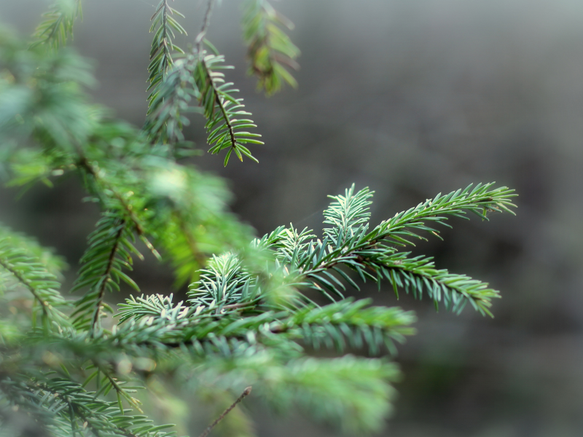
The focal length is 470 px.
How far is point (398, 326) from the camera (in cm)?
21.1
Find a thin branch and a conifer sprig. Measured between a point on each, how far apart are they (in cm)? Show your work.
Thin branch: at (106, 278), depth ≈ 27.2 cm
Conifer sprig: at (103, 269), depth ≈ 27.1 cm
Gap across the image ≈ 0.6 cm
Depth gap = 27.2 - 27.1 = 0.1 cm
Total distance = sqrt(gap across the image^2 + depth gap^2) = sqrt(0.6^2 + 0.1^2) = 0.6 cm
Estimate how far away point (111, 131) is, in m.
0.20
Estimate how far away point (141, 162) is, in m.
0.20
